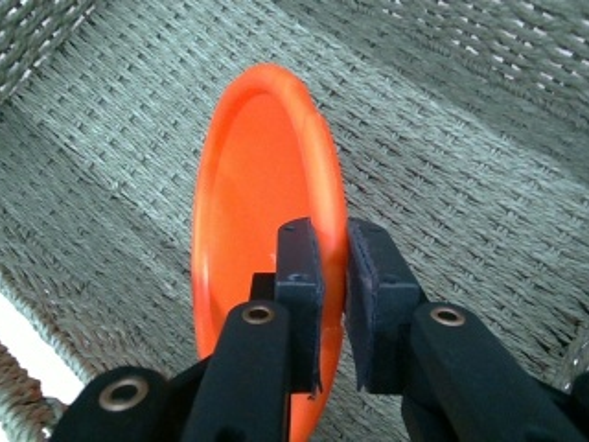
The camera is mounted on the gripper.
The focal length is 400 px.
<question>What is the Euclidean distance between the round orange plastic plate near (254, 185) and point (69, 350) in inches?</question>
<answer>Approximately 4.2 inches.</answer>
